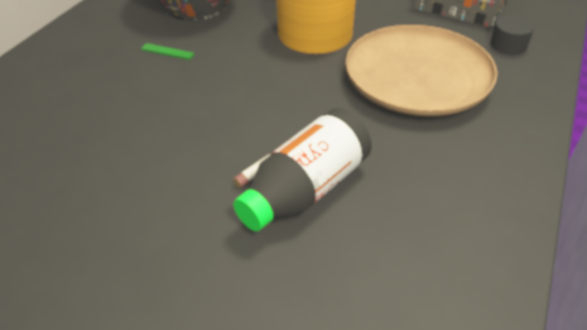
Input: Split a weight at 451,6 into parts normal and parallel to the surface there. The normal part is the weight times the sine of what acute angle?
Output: 0 deg
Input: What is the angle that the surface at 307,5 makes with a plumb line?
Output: 1 deg
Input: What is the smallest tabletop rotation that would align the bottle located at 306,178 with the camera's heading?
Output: 43 deg
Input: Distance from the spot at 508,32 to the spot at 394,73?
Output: 14.0 cm
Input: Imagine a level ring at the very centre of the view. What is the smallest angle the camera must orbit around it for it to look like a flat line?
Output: 44 deg
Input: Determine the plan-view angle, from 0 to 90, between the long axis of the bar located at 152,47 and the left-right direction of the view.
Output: 20 deg
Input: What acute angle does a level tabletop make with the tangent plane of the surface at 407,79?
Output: 0 deg
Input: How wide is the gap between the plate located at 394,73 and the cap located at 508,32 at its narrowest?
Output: 3.7 cm
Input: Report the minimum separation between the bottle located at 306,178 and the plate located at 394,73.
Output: 6.7 cm
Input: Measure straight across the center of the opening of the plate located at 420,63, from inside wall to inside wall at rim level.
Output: 15.4 cm
